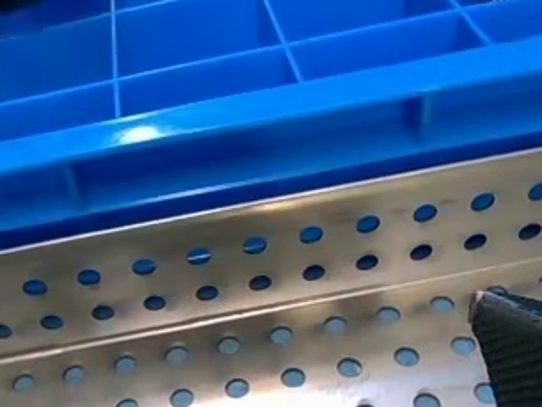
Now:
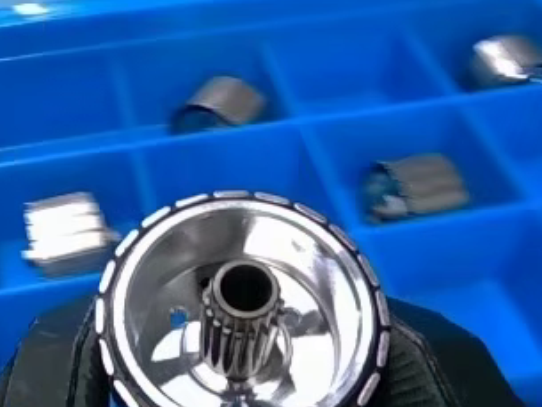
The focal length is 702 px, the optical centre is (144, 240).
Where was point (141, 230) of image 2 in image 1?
moved
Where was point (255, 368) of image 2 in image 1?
moved
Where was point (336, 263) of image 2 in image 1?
moved
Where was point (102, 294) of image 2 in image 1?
moved
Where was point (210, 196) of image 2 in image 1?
moved
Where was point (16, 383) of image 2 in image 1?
on the gripper
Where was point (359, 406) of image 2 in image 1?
on the gripper
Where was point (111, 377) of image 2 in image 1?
on the gripper
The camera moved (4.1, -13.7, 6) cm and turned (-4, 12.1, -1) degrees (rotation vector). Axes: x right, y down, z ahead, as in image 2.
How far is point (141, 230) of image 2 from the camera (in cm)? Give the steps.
Same point in image 1: it moved, so can't triangulate
Depth ≈ 9.1 cm
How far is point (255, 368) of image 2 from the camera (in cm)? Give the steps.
Same point in image 1: it moved, so can't triangulate
Depth ≈ 8.2 cm
